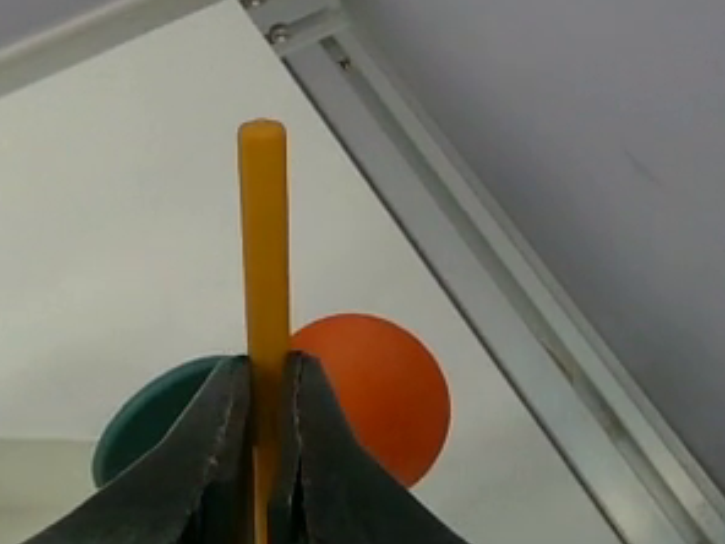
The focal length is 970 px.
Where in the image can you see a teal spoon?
[155,422]

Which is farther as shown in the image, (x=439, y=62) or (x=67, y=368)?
(x=439, y=62)

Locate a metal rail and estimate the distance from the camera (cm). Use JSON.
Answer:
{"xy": [498, 285], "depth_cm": 45.8}

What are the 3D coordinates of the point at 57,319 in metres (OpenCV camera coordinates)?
(-0.135, 0.021, 0.422)

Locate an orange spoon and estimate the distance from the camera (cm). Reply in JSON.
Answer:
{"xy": [380, 393], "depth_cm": 20.2}

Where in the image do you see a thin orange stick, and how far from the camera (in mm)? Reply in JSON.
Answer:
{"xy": [263, 251], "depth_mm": 135}

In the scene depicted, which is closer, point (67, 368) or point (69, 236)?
point (67, 368)

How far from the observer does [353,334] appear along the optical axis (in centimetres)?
20.9

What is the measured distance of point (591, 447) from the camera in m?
0.419

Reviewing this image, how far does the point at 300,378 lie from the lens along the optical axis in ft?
0.436

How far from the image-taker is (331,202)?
17.97 inches

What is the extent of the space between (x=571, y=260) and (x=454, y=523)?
14.3 cm

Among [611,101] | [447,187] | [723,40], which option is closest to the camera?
[723,40]

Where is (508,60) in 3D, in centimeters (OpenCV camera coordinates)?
(6.4, -9.4, 43.4)

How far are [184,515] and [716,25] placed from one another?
0.907ft

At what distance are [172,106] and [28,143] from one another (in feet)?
0.240

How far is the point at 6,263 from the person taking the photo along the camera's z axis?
43.5 centimetres

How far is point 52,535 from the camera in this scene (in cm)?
8.3

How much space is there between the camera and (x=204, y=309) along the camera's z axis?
0.428 meters

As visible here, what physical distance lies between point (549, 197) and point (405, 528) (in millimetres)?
387

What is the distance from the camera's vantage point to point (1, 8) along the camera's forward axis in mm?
483
